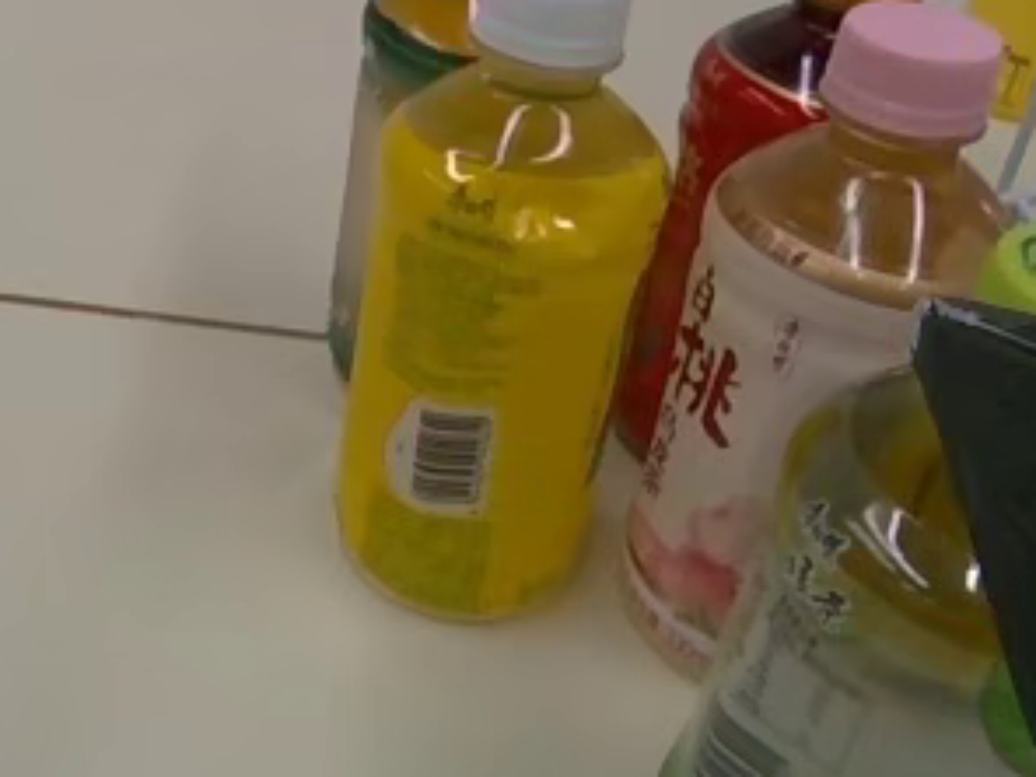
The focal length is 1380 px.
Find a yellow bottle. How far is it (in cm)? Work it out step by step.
Position in the image: (523, 180)
Endpoints: (370, 263), (630, 297)
Apparent span = √((630 - 370)² + (297 - 263)²) = 262 px
True span ≈ 5.4 cm
Distance = focal length × true span / apparent span = 1380 × 5.4 / 262 = 28.4 cm
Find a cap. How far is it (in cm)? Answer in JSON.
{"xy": [554, 1], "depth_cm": 25.4}
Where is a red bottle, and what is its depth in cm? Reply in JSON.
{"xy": [757, 75], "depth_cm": 31.7}
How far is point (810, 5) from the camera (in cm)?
31.5
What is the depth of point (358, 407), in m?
0.310
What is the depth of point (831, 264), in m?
0.250
